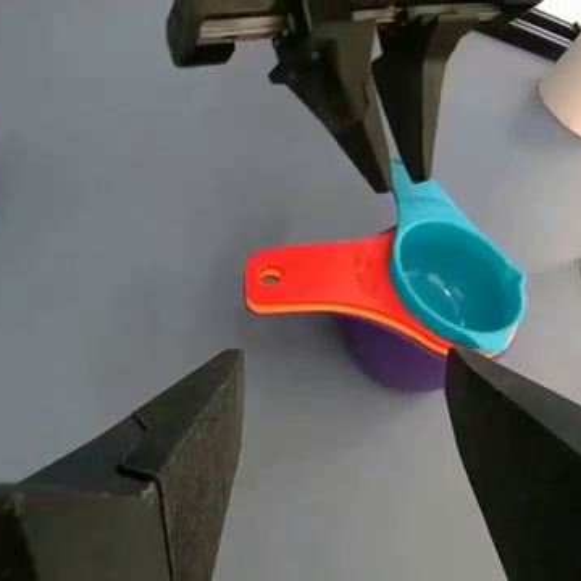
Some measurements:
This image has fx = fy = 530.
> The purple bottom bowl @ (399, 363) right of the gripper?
yes
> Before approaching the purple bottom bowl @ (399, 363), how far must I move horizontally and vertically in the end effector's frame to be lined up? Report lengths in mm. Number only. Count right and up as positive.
35, -76
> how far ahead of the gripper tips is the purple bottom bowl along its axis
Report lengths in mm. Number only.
148
